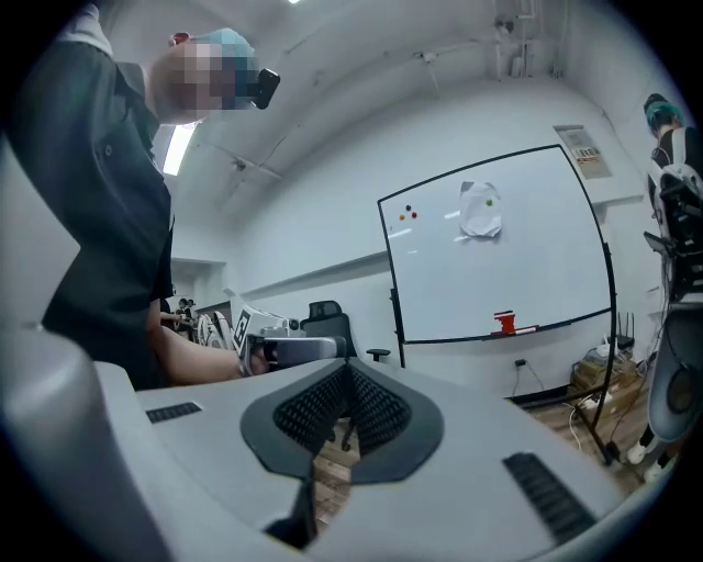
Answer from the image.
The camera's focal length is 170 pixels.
Query: The spot at pixel (301, 152) to the paper near (481, 211), how far?
(1) 2.23m
(2) 3.19m
(3) 1.55m
(4) 4.58m
Result: 1
Query: distance the spot at pixel (256, 200) and the spot at pixel (382, 190)
(1) 2.42m
(2) 1.26m
(3) 0.66m
Result: 1
Query: Which is at less depth: the spot at pixel (413, 205) or the paper near (481, 211)?
(1) the spot at pixel (413, 205)
(2) the paper near (481, 211)
Result: 2
Query: Give the depth of the spot at pixel (476, 192) relative to the camera.
(1) 0.68m
(2) 0.17m
(3) 0.43m
(4) 0.27m
Result: 1
Query: Which sits closer to the camera, the spot at pixel (461, 143) or the spot at pixel (256, 200), in this frame?
(1) the spot at pixel (461, 143)
(2) the spot at pixel (256, 200)
Result: 1
Query: is the camera less than 1m away from the spot at pixel (492, 231)
(1) Yes
(2) No
Result: 1
